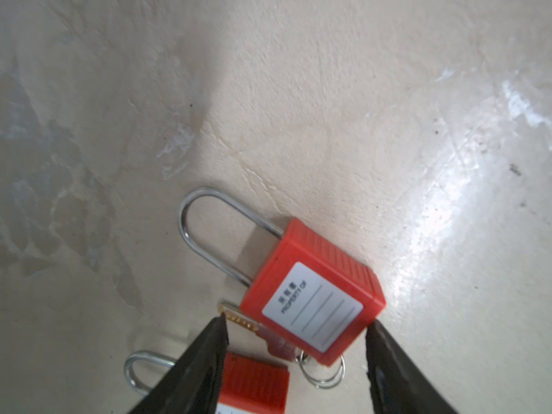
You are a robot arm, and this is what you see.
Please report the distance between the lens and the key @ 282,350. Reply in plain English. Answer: About 0.121m from the camera.
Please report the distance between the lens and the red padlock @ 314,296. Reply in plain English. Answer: About 0.088m from the camera.
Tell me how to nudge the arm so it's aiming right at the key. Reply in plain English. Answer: That's 0.006m to the left and 0.032m down.
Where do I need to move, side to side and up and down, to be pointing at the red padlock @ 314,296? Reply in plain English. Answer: That's 0.008m to the right and 0.018m up.
